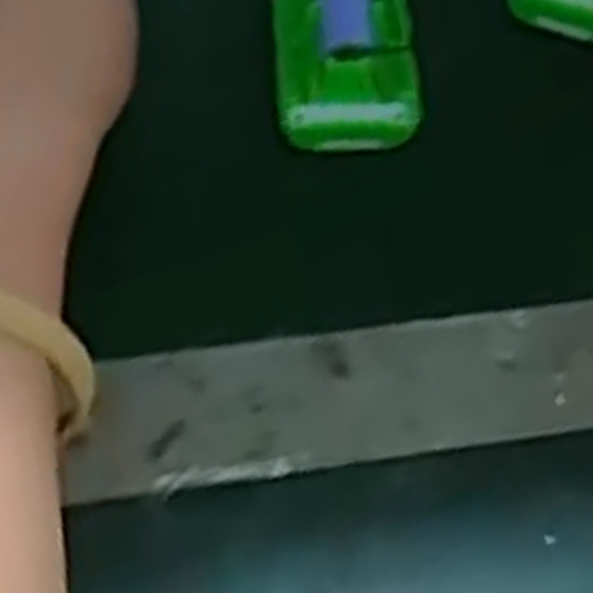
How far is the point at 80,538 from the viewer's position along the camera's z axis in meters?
0.378

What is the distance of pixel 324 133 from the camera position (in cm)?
45.6

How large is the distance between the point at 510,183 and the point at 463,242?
1.38 inches

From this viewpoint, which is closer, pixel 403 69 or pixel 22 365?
pixel 22 365

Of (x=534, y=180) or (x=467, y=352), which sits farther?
(x=534, y=180)

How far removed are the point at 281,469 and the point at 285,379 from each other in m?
0.029

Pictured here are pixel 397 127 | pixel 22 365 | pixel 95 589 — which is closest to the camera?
pixel 22 365

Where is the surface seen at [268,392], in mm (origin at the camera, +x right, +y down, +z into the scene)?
(-8, 27, 411)

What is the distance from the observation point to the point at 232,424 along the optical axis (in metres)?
0.406

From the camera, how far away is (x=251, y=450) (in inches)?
15.82

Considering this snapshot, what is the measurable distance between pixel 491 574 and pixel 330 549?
1.75 inches

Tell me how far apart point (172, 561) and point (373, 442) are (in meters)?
0.065

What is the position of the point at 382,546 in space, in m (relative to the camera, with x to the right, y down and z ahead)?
(0.023, 0.067, 0.392)

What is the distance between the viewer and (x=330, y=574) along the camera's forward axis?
38.5 centimetres

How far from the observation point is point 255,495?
1.286 feet

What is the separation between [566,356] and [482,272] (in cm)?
19.5

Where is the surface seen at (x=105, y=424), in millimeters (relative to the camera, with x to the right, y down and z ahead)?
(-52, 35, 401)

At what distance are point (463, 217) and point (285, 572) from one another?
0.276m

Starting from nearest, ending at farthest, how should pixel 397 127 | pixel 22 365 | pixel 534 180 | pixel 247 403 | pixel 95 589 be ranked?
pixel 22 365
pixel 95 589
pixel 247 403
pixel 397 127
pixel 534 180

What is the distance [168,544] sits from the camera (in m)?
0.382

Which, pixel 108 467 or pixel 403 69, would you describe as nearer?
pixel 108 467

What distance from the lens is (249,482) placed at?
15.46 inches

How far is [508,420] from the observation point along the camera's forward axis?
1.346ft
